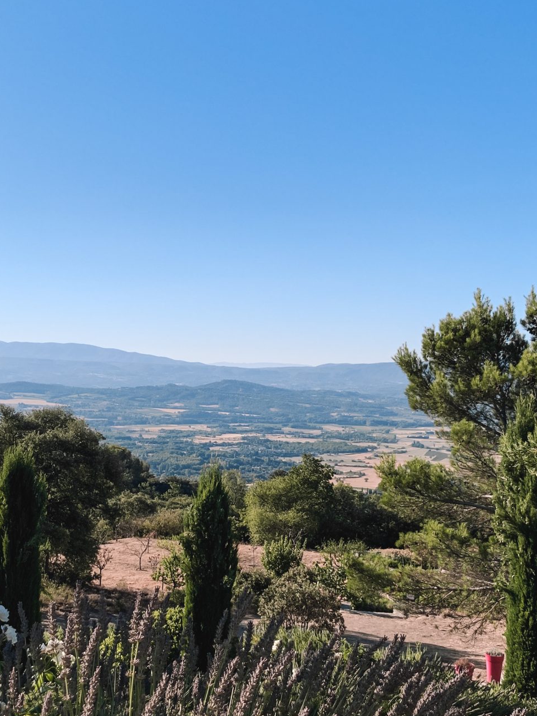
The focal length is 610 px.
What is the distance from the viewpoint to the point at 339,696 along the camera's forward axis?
8.05ft

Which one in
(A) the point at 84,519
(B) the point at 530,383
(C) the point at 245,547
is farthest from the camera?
(C) the point at 245,547

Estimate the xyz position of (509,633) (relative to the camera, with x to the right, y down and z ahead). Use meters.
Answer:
(2.76, 3.18, 6.95)

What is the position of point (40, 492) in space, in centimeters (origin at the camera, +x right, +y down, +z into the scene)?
(-315, 186, 813)

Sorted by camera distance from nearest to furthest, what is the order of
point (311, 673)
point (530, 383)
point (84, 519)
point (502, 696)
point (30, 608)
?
point (311, 673), point (502, 696), point (30, 608), point (530, 383), point (84, 519)

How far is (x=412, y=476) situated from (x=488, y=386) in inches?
71.3

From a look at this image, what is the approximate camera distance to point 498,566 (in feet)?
30.0

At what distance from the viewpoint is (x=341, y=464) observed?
71.6 meters

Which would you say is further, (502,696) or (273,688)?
(502,696)

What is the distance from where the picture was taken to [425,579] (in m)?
9.28

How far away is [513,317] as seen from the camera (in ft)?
34.1

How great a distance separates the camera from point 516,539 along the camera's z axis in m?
7.11

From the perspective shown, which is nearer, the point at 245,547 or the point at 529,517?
the point at 529,517

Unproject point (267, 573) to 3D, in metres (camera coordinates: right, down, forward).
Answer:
(-0.02, 4.70, 12.92)

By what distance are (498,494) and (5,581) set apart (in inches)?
236

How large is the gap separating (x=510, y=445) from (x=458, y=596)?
3.30 m

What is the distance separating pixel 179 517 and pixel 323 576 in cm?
961

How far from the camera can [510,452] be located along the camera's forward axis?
6967mm

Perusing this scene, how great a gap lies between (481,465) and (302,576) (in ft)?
12.4

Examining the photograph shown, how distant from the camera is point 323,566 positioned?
13.3 meters

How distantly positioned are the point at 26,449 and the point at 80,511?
424cm

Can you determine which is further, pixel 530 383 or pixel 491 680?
pixel 530 383

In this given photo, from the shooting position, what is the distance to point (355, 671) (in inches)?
106
